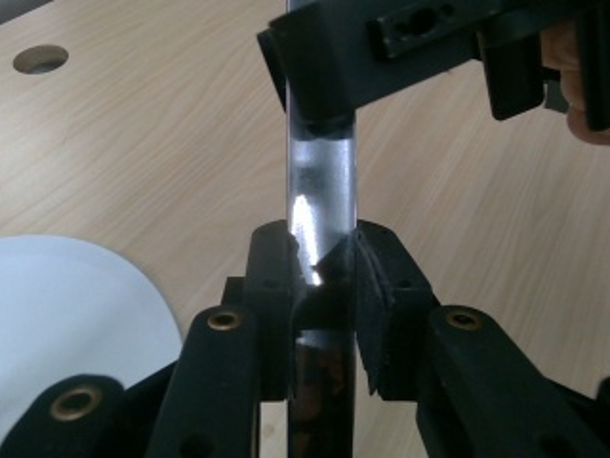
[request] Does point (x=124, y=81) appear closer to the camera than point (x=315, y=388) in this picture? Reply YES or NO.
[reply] NO
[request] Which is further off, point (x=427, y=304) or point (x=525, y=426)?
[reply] point (x=427, y=304)
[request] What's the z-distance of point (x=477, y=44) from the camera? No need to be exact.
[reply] 10 centimeters
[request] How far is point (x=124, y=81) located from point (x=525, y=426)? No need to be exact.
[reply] 40 centimeters
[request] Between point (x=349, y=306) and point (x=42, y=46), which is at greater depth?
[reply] point (x=42, y=46)
